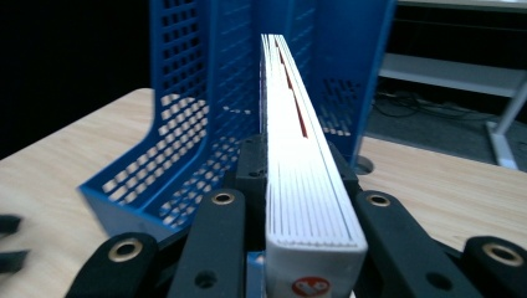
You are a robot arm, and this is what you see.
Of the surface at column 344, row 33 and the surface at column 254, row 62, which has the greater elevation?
The surface at column 344, row 33
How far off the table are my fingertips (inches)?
8.3 inches
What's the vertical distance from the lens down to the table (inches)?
11.2 inches
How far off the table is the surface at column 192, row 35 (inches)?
7.2 inches
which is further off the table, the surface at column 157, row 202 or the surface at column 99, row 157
The surface at column 157, row 202
